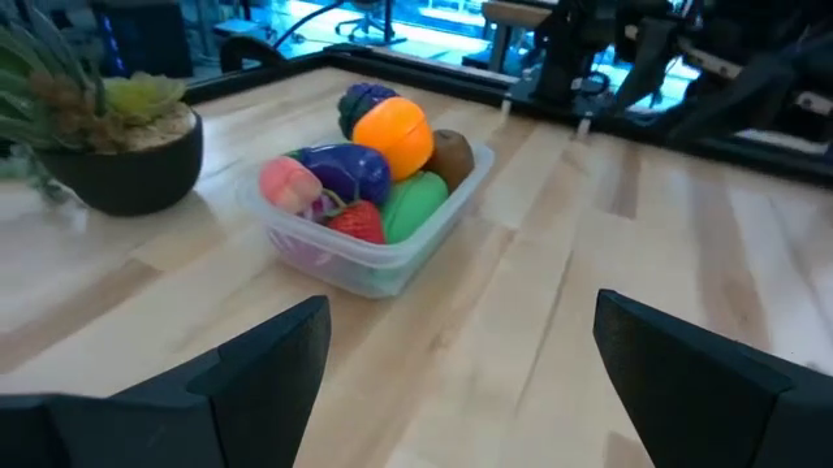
**Determine whether the red strawberry is positioned to the right of the gripper in the frame.**
no

**would 7 centimeters of forward travel leave the gripper short of the red strawberry**
yes

